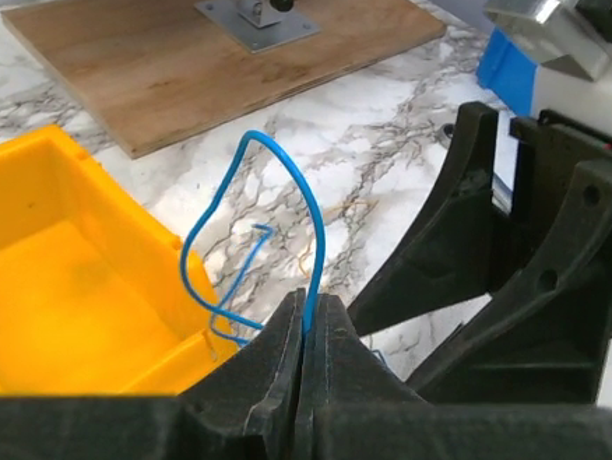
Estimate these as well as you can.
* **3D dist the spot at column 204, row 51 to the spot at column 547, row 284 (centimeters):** 44.7
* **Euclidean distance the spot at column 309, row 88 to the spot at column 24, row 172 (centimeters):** 29.8
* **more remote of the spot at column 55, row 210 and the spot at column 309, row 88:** spot at column 309, row 88
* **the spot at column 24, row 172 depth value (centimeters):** 34.4
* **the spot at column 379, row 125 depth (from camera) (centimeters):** 54.2
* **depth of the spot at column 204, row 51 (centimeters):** 54.6
